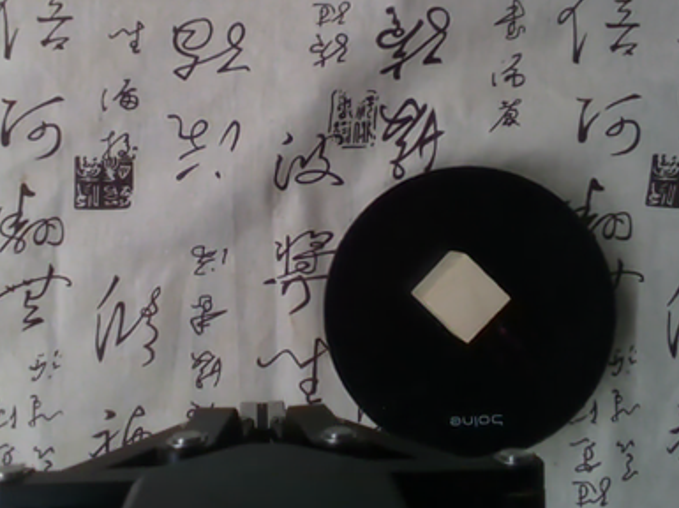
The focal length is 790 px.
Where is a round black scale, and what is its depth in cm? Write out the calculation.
Location: (413, 373)
Endpoints: (325, 311), (614, 311)
Apparent size = 614 - 325 = 289 px
Real size ≈ 14.9 cm
Distance from the camera = focal length * real size / apparent size = 790 * 14.9 / 289 = 40.7 cm
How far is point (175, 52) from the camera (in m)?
0.424
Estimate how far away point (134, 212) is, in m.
0.423
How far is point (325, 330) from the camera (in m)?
0.403
